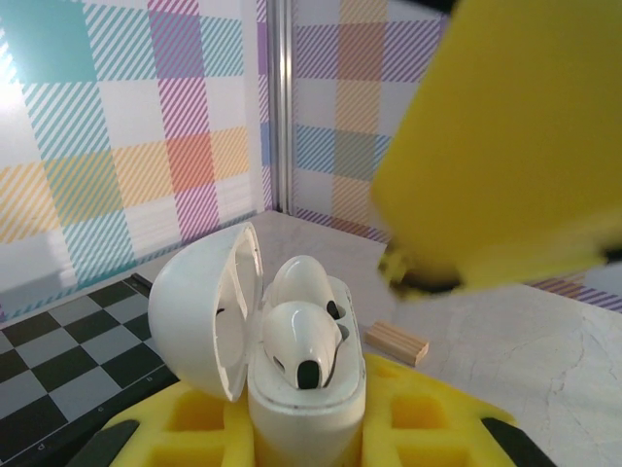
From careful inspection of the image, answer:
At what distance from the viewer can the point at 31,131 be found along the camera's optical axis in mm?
446

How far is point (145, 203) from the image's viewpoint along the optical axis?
23.16 inches

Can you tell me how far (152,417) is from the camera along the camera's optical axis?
62 mm

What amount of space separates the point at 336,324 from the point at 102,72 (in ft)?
1.809

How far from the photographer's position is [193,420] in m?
0.069

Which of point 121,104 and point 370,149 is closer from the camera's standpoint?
point 121,104

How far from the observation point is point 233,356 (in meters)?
0.066

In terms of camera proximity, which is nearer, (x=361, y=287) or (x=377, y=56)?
(x=361, y=287)

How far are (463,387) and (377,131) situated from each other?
17.72 inches

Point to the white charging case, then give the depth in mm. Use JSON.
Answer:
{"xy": [303, 413], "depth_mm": 55}

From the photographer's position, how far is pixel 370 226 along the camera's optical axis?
29.13 inches

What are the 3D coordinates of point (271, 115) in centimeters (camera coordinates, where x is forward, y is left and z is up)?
(75.7, 6.7, 23.7)

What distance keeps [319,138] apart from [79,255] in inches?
18.09

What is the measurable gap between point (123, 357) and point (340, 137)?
1.749 feet

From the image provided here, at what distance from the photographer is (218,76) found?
2.101 ft

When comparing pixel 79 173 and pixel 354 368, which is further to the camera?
pixel 79 173

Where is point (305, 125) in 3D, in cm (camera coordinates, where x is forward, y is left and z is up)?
(75.4, 0.0, 21.7)

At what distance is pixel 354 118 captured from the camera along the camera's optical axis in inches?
27.06
